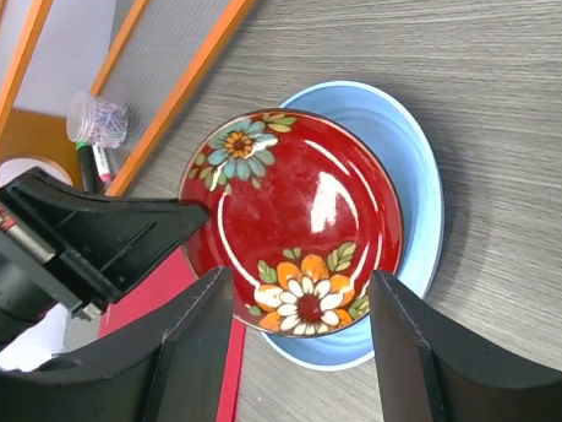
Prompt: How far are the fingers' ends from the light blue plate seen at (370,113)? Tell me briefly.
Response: Roughly 19.5 cm.

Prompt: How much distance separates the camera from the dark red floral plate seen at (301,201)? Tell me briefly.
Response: Somewhere near 31.8 cm.

